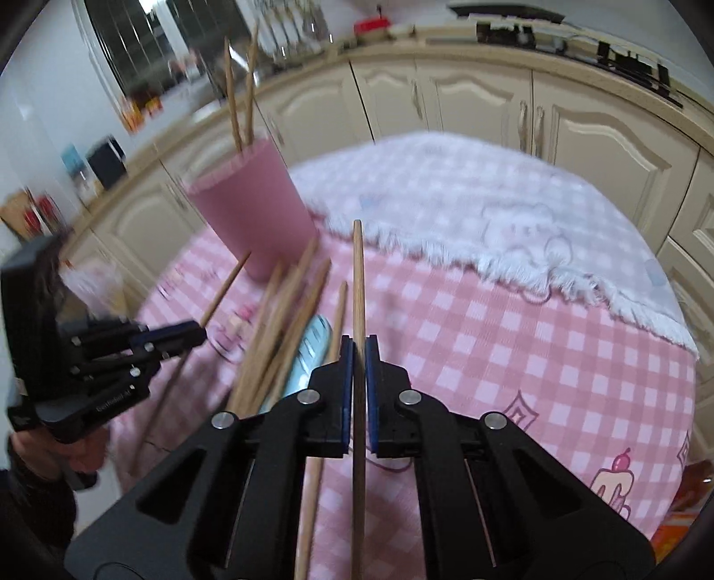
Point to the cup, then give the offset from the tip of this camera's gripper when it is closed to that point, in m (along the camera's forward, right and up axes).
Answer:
(254,205), offset (0.056, -0.078, 0.087)

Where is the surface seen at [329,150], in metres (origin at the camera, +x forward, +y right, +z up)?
(1.129, -0.133, 0.553)

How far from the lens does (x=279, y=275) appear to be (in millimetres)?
229

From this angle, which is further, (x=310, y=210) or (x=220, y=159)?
(x=310, y=210)

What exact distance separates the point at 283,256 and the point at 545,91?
2.034 feet

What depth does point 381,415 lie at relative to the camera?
0.243ft

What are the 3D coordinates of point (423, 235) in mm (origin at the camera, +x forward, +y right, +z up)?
(215, 51, 31)

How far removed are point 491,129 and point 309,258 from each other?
668mm

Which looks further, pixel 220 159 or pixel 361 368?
pixel 220 159

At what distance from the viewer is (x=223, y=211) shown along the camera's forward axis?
7.07 inches

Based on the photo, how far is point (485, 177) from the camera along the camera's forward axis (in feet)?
0.796

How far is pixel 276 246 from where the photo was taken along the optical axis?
21.6cm

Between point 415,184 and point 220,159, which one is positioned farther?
point 415,184

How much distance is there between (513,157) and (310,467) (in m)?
0.337

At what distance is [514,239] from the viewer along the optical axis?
187mm

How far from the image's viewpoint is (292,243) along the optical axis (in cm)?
22.5

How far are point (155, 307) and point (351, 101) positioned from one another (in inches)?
44.02

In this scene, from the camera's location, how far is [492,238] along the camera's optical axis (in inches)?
7.65
